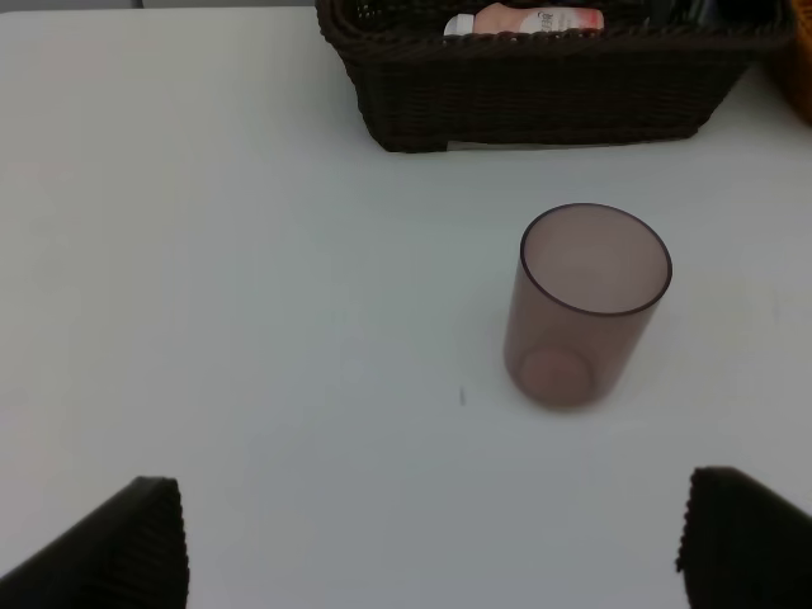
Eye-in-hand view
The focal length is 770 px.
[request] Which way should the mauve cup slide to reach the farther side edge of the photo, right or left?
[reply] left
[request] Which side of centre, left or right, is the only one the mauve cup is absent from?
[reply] left
